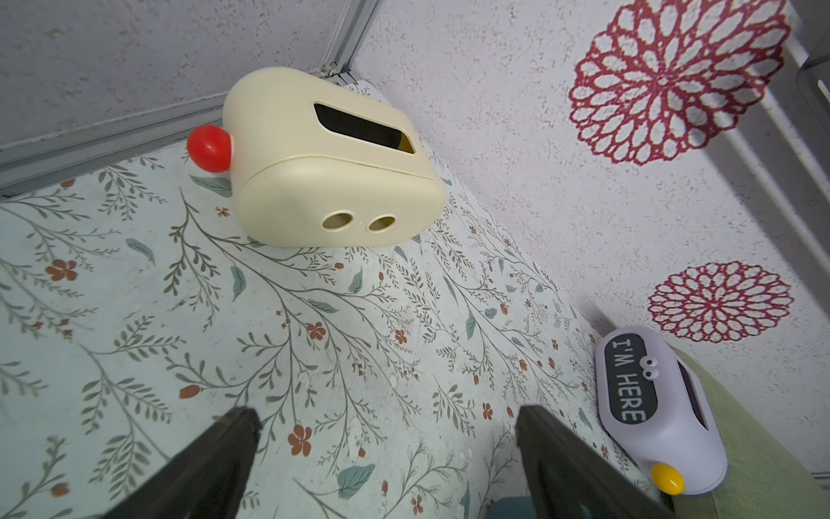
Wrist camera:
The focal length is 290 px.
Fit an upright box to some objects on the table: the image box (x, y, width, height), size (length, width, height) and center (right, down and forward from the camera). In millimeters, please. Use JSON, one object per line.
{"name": "cream plastic tissue box", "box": [223, 67, 223, 180], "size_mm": [175, 96, 102], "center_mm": [-71, -67, 258]}

